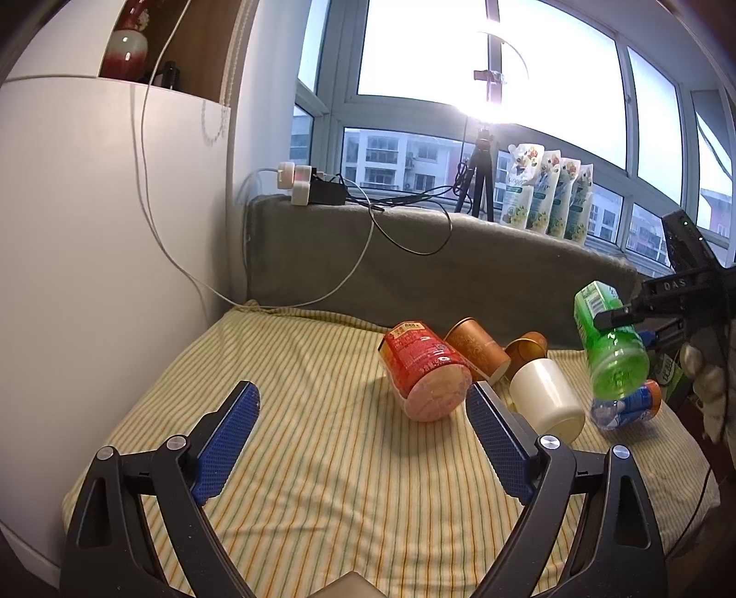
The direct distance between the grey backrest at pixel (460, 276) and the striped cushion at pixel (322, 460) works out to 36.4cm.
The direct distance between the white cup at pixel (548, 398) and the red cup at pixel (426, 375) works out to 13.6cm.
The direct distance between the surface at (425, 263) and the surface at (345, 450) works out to 32.3cm.
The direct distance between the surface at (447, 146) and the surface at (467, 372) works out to 113.0cm.
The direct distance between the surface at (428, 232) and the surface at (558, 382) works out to 30.1cm.
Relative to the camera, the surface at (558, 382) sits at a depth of 24.7cm.
